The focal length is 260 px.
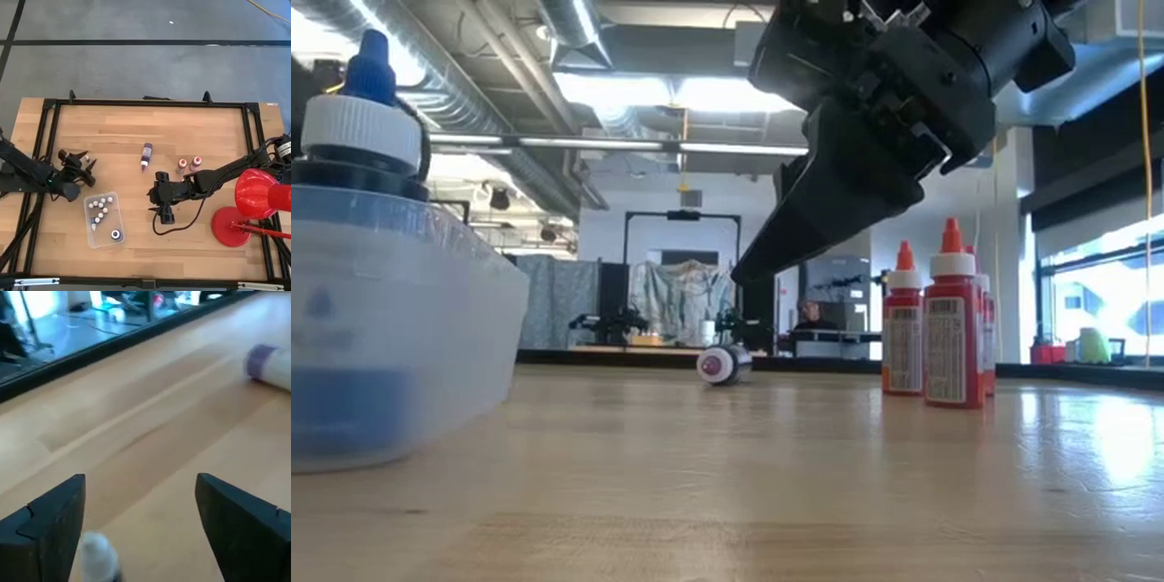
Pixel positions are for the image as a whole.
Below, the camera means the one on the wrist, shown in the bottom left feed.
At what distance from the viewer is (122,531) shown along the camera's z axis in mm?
156

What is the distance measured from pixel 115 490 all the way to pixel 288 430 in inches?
5.77

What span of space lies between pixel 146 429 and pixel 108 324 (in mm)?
4005

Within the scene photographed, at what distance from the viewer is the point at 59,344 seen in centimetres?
339.3

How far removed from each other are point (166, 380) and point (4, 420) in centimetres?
19.2

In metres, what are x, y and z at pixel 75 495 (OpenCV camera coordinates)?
(-0.023, 0.020, 0.084)

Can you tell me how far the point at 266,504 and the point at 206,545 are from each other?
0.258ft

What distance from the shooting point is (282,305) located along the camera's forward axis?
534 mm

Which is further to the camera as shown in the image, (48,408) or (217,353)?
(217,353)

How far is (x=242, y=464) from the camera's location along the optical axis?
0.647ft

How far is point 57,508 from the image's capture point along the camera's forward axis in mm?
70

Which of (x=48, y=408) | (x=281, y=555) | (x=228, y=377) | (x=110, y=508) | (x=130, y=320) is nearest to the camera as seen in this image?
(x=281, y=555)

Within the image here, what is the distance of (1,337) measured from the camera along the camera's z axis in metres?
2.59

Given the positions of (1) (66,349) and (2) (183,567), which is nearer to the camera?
(2) (183,567)

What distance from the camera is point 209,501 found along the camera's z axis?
9.5 centimetres

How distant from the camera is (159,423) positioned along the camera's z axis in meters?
0.25

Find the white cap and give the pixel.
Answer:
(97, 558)

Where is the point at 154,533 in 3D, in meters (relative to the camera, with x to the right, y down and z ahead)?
(0.005, 0.057, 0.155)
